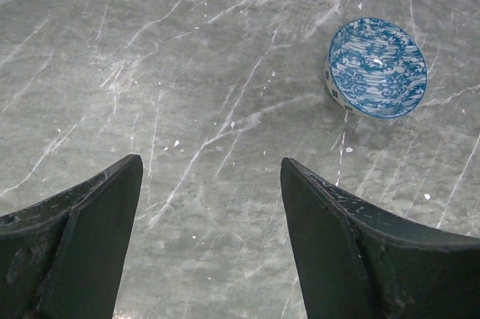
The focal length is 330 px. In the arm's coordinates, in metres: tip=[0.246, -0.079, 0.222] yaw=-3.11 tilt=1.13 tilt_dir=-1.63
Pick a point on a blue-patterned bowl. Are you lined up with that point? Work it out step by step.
Blue-patterned bowl: pixel (375, 67)
Spot straight below the gripper: (180, 189)
Gap right in the picture ~ 0.234 m
Gap up in the picture ~ 0.149 m
Picture right, in the arm's axes = (cos(yaw), sin(yaw)) = (cos(-3.11), sin(-3.11)) = (-1.000, -0.032)
Picture up, in the arm's axes = (-sin(yaw), cos(yaw)) = (0.032, -1.000)
Move = gap right * picture right + gap up * picture up = 0.234 * (-1.000, -0.032) + 0.149 * (0.032, -1.000) = (-0.229, -0.156) m
New position = tip + move = (0.246, -0.079) + (-0.229, -0.156) = (0.017, -0.235) m
Length of the move = sqrt((-0.229)**2 + (-0.156)**2) = 0.277 m
Lined up (within 0.02 m)? 0.277 >= 0.02, so no
